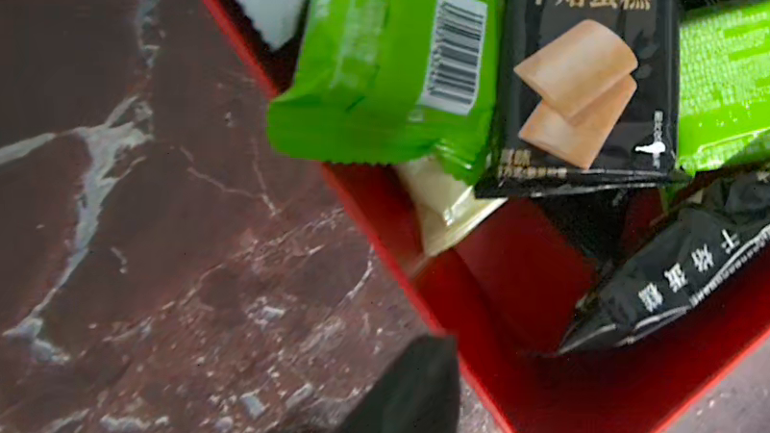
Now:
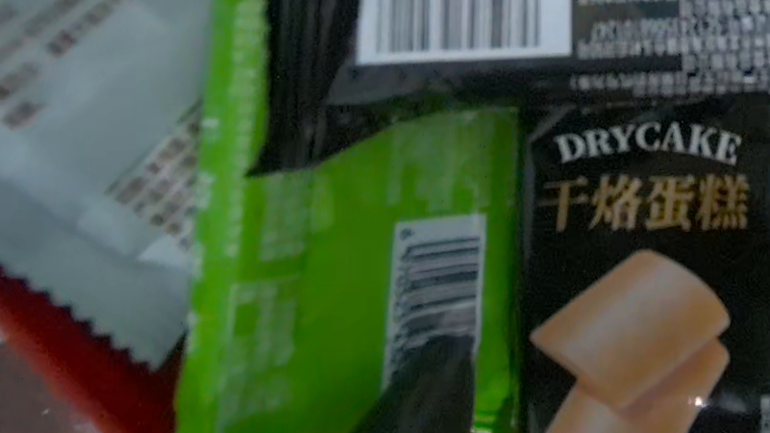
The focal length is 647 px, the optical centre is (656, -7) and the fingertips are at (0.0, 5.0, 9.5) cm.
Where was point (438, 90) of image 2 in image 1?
out of view
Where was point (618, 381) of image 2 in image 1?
[568, 99]
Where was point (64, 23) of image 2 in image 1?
out of view
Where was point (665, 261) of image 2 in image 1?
[600, 26]
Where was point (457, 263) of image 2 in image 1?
[469, 26]
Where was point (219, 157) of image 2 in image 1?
out of view
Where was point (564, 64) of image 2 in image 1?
out of view
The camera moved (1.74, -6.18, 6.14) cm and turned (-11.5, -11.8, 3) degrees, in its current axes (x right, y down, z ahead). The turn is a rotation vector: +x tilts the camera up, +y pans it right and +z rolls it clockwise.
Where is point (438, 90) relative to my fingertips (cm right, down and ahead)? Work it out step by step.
Match in image 1: out of view, so can't triangulate
Depth by eye ≈ 8.0 cm
Right of the camera = (x − centre x) × depth ÷ focal length = (438 − 656) × 8.0 ÷ 647 = -2.7 cm
Down from the camera = (y − centre y) × depth ÷ focal length = (90 − (-7)) × 8.0 ÷ 647 = 1.2 cm
Offset = (right, down, depth) − fingertips = (-2.7, 1.2, 8.0) − (0.0, 5.0, 9.5) = (-2.7, -3.8, -1.5) cm
Would closing now pinch that exact spot? no
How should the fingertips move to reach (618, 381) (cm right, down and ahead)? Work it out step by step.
Match in image 1: (568, 99)
Lens distortion: small
Corrected for the turn = (568, 99) rotated by (11.5, 11.8, -3) degrees = (705, -32)
Disparity in y = -32 − 381 = -413 px
Pixels from centre = -32 − (-7) = -25 px
Depth = (focal length × move down − pixels from centre × move ahead) ÷ disparity = (647 × (-6.18) − (-25) × 6.14) ÷ (-413) = (-3998.46 − (-153.5)) ÷ (-413) = -3844.96 ÷ (-413) = 9.3 cm
Right of the camera ≈ -0.6 cm
Down from the camera ≈ 5.2 cm
Offset = (right, down, depth) − fingertips = (-0.6, 5.2, 9.3) − (0.0, 5.0, 9.5) = (-0.6, 0.2, -0.2) cm
Would closing now pinch that exact spot? yes
